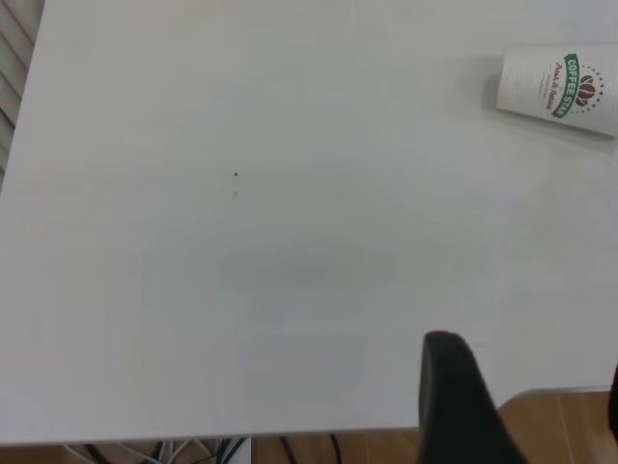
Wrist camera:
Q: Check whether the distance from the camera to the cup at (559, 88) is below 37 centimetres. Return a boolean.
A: false
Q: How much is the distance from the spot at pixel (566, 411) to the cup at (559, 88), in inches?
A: I'd say 34.9 inches.
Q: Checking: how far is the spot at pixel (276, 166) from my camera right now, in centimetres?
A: About 56.0 centimetres from the camera.
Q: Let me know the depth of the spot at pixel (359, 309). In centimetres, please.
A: The camera is 49.1 centimetres from the spot at pixel (359, 309).
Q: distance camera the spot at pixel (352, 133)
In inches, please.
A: I'd estimate 22.6 inches.
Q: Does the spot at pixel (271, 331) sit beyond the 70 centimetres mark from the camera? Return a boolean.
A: false
